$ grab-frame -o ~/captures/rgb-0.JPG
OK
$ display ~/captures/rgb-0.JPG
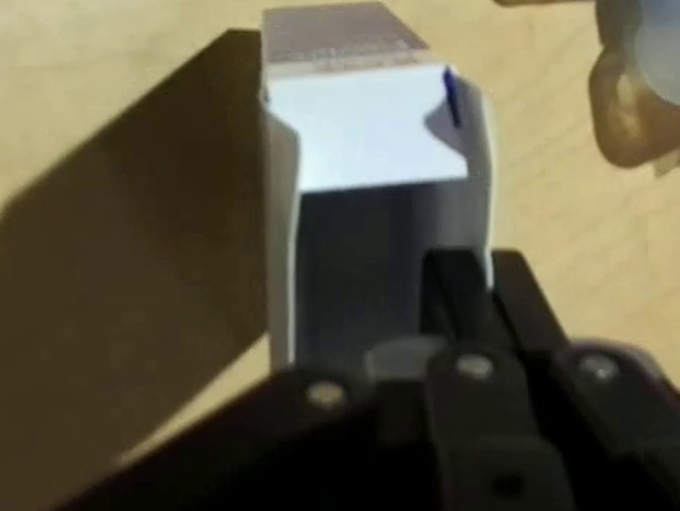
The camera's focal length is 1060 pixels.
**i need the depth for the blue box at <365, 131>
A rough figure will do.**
175mm.

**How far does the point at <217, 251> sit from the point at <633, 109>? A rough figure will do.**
152mm.

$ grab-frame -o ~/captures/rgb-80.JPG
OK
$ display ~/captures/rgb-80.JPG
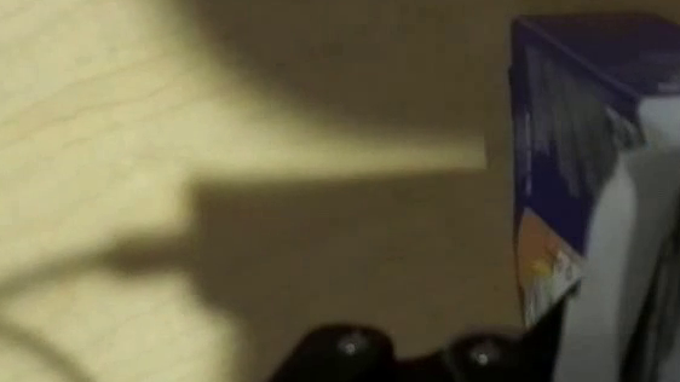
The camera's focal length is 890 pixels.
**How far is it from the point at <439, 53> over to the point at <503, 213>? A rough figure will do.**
53mm.

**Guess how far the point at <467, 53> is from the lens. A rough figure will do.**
261mm.

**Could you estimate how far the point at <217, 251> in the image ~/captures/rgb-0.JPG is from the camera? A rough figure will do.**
297mm.

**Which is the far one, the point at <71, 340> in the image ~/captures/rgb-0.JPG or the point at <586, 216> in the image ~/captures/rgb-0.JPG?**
The point at <586, 216> in the image ~/captures/rgb-0.JPG.

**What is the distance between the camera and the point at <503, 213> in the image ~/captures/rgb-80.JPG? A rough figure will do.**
273mm.

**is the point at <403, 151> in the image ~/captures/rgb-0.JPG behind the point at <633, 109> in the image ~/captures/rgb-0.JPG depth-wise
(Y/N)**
N.

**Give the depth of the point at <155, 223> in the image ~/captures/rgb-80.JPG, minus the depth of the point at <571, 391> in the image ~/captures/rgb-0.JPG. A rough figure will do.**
172mm.

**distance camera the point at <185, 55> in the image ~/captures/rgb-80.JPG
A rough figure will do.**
279mm.

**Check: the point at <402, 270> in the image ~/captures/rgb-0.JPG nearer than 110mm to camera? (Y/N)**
N.

